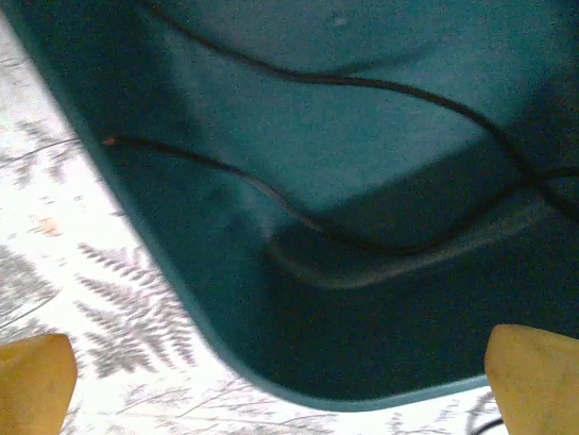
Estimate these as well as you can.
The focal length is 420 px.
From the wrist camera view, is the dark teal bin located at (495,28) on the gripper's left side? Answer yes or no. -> No.
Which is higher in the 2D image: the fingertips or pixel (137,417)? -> In the 2D image, the fingertips appear higher than pixel (137,417).
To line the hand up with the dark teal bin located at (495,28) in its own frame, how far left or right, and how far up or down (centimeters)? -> To line the gripper up with the dark teal bin located at (495,28) in its own frame, it should move 7.9 cm to the right and 6.3 cm up.
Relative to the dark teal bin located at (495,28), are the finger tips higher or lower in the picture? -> The finger tips are lower in the picture.
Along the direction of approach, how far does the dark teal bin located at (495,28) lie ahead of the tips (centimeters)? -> In the gripper's forward direction, the gap from the tips to the dark teal bin located at (495,28) measures 9.2 cm.
